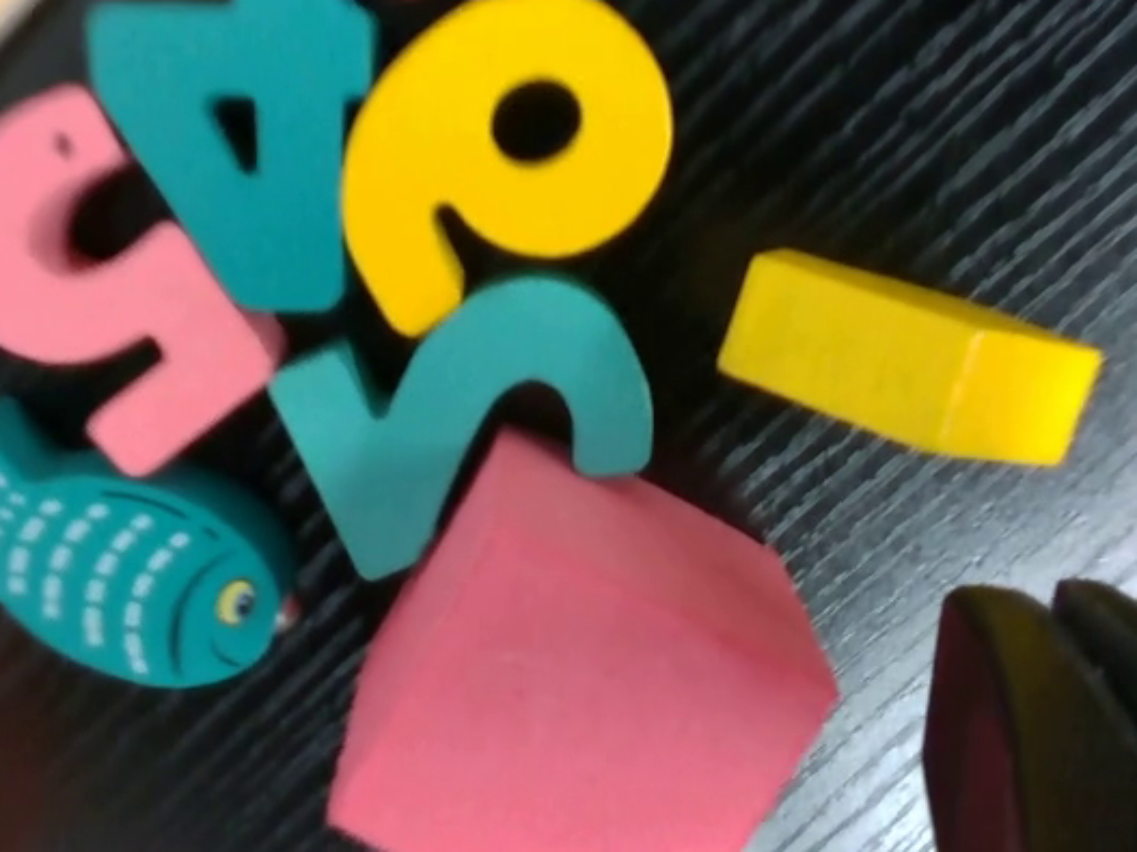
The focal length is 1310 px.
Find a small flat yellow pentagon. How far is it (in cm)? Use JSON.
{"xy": [913, 356], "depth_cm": 11.9}
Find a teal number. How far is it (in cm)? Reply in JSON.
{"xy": [469, 415], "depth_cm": 13.8}
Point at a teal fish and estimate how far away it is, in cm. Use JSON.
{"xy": [91, 546], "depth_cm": 14.0}
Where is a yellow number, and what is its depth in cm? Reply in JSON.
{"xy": [501, 147], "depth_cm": 14.1}
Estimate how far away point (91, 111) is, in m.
0.134
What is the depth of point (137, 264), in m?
0.137
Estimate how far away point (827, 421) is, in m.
0.148
